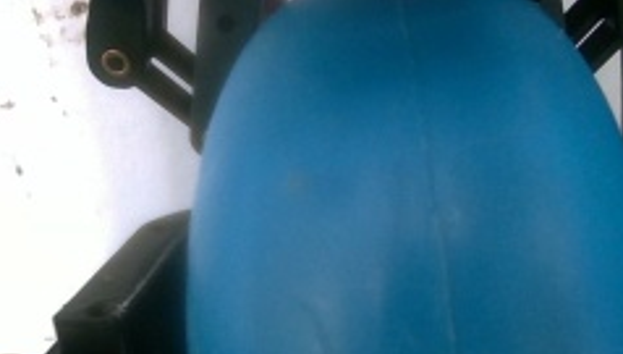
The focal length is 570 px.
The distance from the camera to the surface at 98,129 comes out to 281 mm.
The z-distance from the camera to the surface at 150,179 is 285 mm.
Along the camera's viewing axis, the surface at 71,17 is 270 mm out.
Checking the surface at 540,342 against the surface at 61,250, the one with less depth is the surface at 540,342.
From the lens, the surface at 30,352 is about 313 mm away.
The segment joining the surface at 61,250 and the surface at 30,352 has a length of 66 mm.
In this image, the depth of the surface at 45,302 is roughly 306 mm.
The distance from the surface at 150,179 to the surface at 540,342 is 255 mm.
